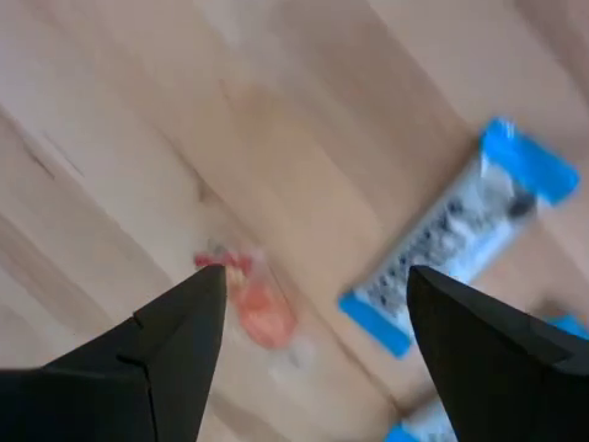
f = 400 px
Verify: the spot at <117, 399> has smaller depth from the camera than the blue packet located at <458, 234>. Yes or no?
yes
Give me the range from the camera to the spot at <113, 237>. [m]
Roughly 0.179 m.
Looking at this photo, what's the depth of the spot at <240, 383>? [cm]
Maybe 19.6 cm.
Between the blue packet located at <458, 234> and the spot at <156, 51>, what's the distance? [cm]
About 12.7 cm.
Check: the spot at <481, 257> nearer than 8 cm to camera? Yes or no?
no
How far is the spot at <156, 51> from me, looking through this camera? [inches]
Around 5.8 in.
